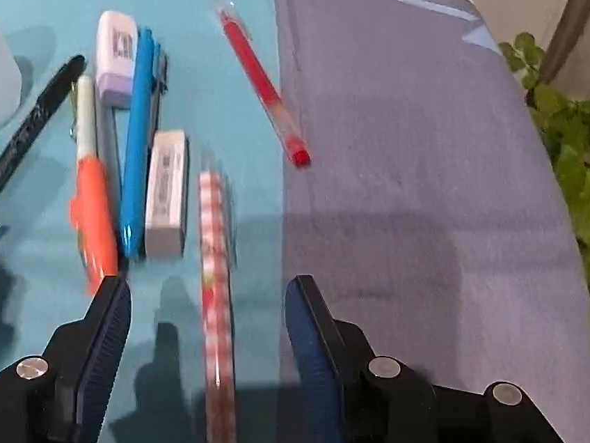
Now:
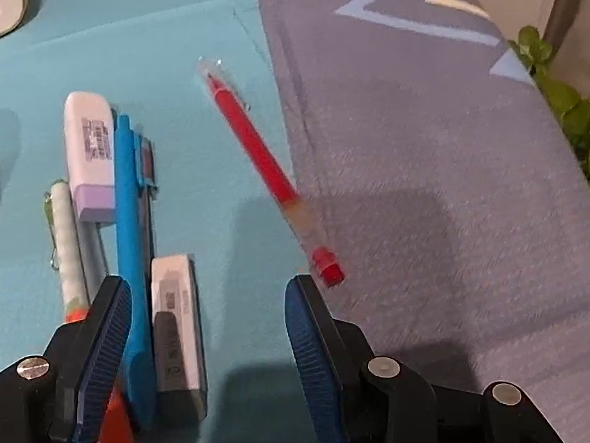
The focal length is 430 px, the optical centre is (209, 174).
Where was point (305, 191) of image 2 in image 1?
[287, 100]
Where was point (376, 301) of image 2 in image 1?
[336, 184]
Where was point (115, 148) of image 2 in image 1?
[137, 53]
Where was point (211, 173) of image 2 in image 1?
[213, 80]
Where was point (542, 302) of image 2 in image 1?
[485, 213]
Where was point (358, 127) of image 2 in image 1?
[339, 62]
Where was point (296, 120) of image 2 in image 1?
[288, 50]
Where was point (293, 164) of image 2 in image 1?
[281, 80]
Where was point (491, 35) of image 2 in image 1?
[470, 13]
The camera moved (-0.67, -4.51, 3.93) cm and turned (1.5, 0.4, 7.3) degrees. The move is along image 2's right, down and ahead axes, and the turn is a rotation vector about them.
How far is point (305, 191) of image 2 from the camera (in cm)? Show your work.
Same point in image 1: (287, 100)
Lens distortion: small
With the camera's turn undone = (287, 100) rotated by (-1.5, -0.4, -7.3) degrees = (274, 103)
Parallax in y = 103 − 191 = -88 px
Pixels from centre = 103 − 174 = -71 px
Depth = (focal length × move down − pixels from centre × move ahead) ÷ parallax = (430 × (-4.51) − (-71) × 3.93) ÷ (-88) = (-1939.3 − (-279.03)) ÷ (-88) = -1660.27 ÷ (-88) = 18.9 cm
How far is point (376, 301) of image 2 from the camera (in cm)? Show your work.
Same point in image 1: (336, 184)
Lens distortion: too large to triangulate
Depth ≈ 14.8 cm
